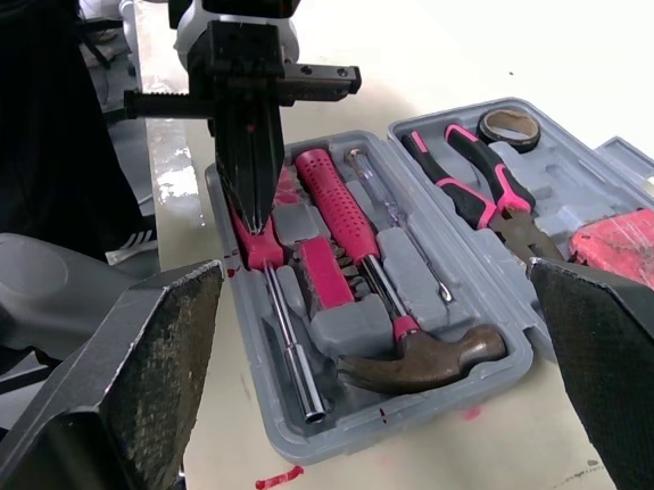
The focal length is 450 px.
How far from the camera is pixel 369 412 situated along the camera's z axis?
0.176m

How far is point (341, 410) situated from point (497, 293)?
0.094 meters

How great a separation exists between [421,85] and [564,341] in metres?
0.347

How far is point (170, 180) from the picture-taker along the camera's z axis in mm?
305

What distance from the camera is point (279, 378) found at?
19.5 cm

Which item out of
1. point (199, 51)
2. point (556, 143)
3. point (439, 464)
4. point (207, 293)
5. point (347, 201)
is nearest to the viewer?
point (207, 293)

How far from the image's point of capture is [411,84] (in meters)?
0.395

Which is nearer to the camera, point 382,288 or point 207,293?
point 207,293

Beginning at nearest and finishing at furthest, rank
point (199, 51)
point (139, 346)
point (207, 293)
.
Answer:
point (139, 346) < point (207, 293) < point (199, 51)

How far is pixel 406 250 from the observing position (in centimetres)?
23.9

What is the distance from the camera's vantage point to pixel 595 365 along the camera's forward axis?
7.6cm

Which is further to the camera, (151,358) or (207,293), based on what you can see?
(207,293)

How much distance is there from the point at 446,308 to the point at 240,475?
0.117 metres

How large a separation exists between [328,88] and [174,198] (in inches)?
4.98

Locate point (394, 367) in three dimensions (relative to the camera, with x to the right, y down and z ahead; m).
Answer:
(0.028, 0.052, 0.189)

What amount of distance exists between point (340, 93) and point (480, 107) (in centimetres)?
14.6

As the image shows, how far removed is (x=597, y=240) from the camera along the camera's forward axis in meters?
0.236

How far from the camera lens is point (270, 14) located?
0.204 m

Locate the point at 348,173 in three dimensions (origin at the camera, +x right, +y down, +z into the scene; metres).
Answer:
(0.014, -0.048, 0.301)

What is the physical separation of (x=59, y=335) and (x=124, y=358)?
35.1 cm

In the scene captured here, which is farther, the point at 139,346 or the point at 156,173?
the point at 156,173

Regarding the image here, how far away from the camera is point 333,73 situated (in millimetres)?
229

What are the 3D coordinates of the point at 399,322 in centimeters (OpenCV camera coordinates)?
(3.4, 3.6, 20.8)
